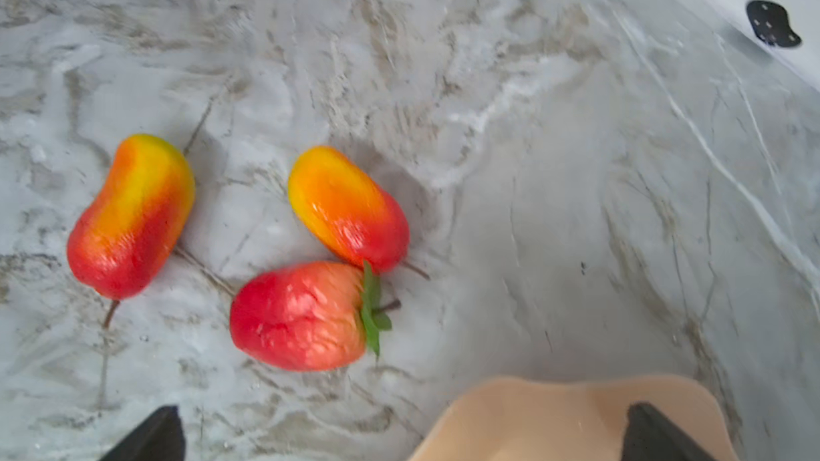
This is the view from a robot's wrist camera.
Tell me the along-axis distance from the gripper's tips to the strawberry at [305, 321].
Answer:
approx. 9.7 cm
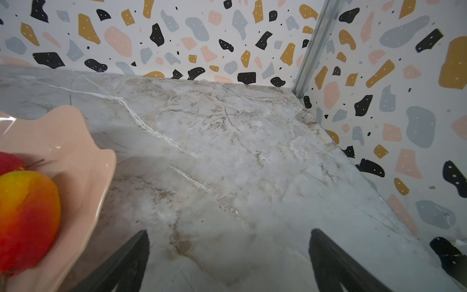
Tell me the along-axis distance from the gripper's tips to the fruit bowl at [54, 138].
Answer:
approx. 9.7 cm
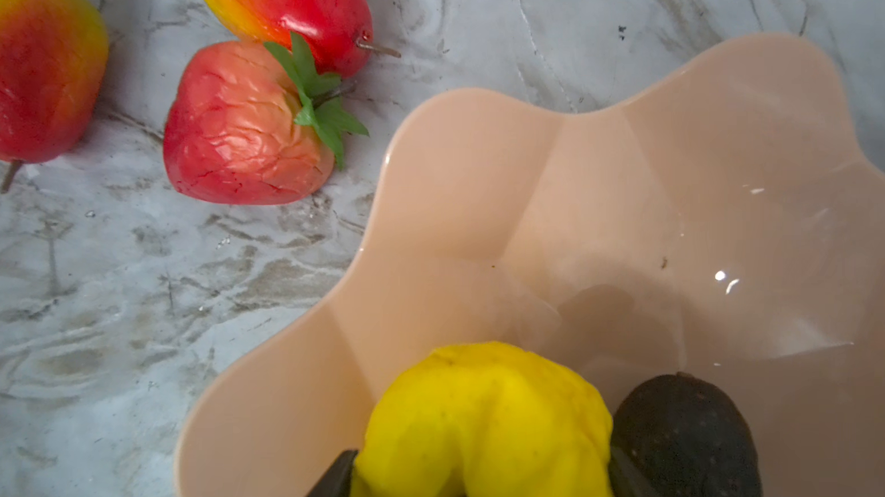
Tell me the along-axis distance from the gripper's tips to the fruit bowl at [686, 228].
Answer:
approx. 6.3 cm
